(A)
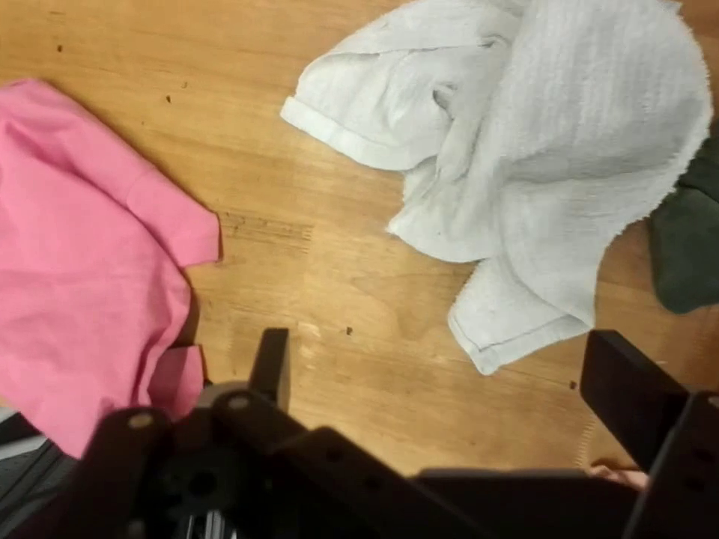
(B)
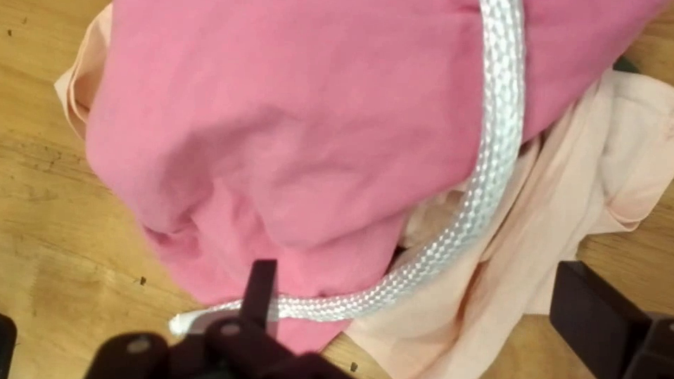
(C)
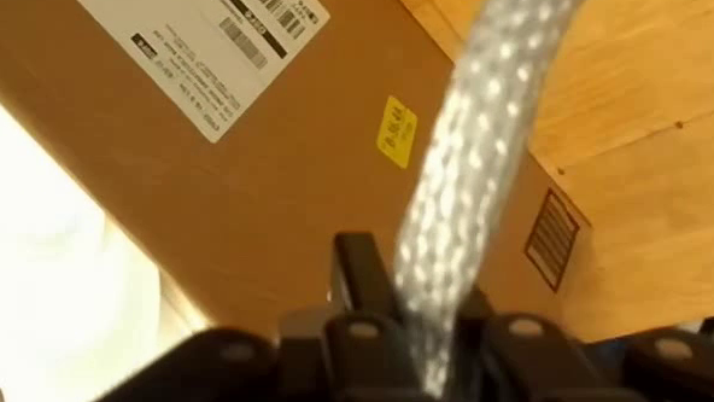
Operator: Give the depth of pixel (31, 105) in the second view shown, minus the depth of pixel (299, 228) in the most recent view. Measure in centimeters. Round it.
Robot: -9cm
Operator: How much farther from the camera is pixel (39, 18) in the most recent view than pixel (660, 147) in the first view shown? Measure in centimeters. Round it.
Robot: 16cm
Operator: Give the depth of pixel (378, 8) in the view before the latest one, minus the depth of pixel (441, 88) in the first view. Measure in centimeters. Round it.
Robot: -15cm
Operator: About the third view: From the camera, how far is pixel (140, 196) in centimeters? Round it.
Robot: about 41cm
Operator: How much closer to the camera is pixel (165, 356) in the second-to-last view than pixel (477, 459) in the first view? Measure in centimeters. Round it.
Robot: 31cm
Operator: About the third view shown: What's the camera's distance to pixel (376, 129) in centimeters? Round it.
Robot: about 55cm
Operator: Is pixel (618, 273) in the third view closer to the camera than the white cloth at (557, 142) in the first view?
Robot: no
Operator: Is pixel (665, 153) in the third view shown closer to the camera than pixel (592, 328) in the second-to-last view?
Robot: no
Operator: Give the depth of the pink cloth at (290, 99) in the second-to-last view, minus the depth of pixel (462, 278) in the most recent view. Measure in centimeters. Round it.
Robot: 4cm
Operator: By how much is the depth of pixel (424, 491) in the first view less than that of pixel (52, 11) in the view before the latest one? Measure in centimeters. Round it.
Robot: 29cm
